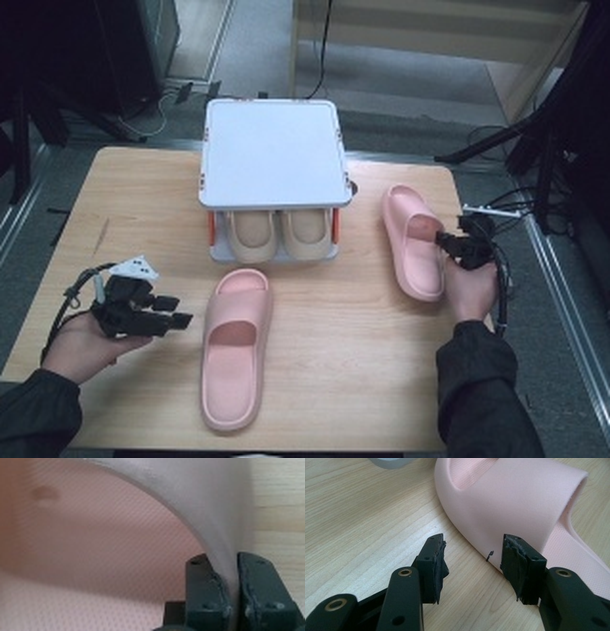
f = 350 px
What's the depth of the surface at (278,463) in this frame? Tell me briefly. Around 179 mm.
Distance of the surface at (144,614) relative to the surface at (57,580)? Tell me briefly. ~45 mm
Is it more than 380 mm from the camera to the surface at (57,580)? no
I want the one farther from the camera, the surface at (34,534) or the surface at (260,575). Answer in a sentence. The surface at (34,534) is farther.
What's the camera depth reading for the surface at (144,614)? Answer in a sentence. The depth is 155 mm.
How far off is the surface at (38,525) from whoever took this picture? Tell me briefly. 172 mm from the camera.
